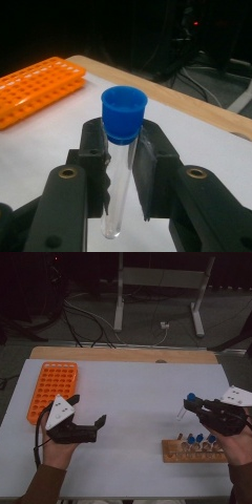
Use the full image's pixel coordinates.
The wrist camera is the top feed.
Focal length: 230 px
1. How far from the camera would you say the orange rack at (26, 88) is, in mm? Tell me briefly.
From where the picture was taken, the orange rack at (26, 88) is about 455 millimetres away.
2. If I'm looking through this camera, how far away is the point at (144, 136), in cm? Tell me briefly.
Measured from the camera, the point at (144, 136) is 8.6 centimetres away.
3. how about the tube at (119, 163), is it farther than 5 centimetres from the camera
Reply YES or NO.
YES
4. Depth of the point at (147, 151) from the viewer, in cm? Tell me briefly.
The point at (147, 151) appears at a camera distance of 8.2 centimetres.
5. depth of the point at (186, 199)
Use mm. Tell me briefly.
Seen from the camera, the point at (186, 199) lies at a depth of 65 millimetres.
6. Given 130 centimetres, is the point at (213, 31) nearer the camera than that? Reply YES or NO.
NO
